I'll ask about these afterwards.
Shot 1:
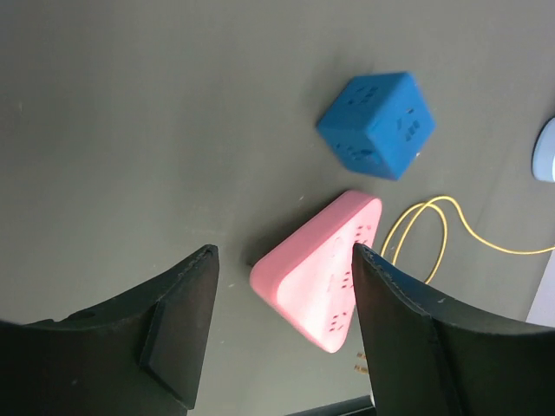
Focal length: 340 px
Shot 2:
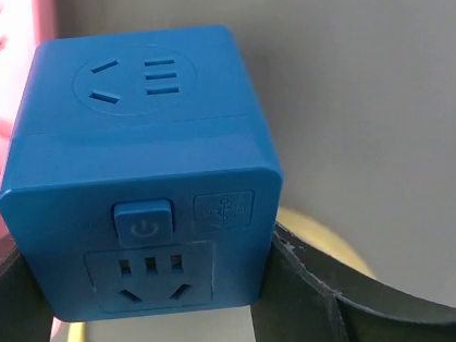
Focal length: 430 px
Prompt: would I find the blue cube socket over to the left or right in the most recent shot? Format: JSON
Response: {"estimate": "left"}

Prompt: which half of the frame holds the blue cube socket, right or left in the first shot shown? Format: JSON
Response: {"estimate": "right"}

